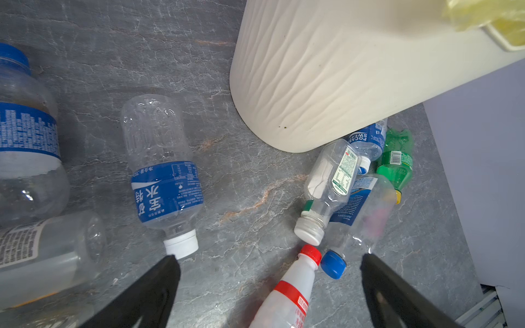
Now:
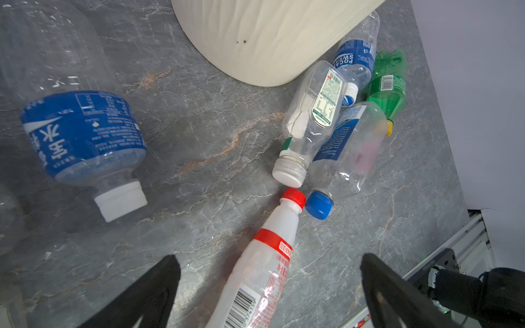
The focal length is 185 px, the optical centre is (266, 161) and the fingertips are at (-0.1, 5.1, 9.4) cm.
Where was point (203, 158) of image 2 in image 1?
[239, 210]
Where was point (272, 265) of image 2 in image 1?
[291, 318]
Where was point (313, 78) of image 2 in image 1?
[333, 151]
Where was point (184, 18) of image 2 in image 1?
[239, 101]
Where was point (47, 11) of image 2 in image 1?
[162, 107]
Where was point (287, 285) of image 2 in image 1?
out of view
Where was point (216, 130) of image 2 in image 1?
[251, 186]
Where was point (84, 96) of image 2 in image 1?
[176, 165]
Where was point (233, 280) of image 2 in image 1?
[254, 327]
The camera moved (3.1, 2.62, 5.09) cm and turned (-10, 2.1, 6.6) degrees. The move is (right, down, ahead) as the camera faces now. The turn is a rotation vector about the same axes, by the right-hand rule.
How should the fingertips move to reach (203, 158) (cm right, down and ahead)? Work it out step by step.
Same point in image 1: (239, 210)
Lens distortion: small
Without the rotation = (239, 210) rotated by (10, -2.1, -6.6) degrees = (237, 180)
Shift in x = 237 - 203 = 34 px
Pixels from centre = 237 - 266 = -29 px
Depth = (focal length * move right - pixels from centre * move ahead) / shift = (185 * 3.1 - (-29) * 5.09) / 34 = (573.5 - (-147.61)) / 34 = 721.11 / 34 = 21.2 cm
Right of the camera = (x - centre x) * depth / focal length = (203 - 266) * 21.2 / 185 = -7.2 cm
Down from the camera = (y - centre y) * depth / focal length = (158 - 161) * 21.2 / 185 = -0.3 cm
From the fingertips = (right, down, depth) - fingertips = (-7.2, -0.3, 21.2) - (-0.1, 5.1, 9.4) = (-7.1, -5.4, 11.8) cm
Between the fingers? no
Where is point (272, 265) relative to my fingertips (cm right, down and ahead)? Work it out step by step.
Same point in image 1: (291, 318)
Lens distortion: small, but non-square pixels can throw off triangulation
Estimated depth: about 18.3 cm
Right of the camera: about 0.7 cm
Down from the camera: about 9.6 cm
From the fingertips = (right, down, depth) - fingertips = (0.7, 9.6, 18.3) - (-0.1, 5.1, 9.4) = (0.8, 4.5, 8.9) cm
Between the fingers? no
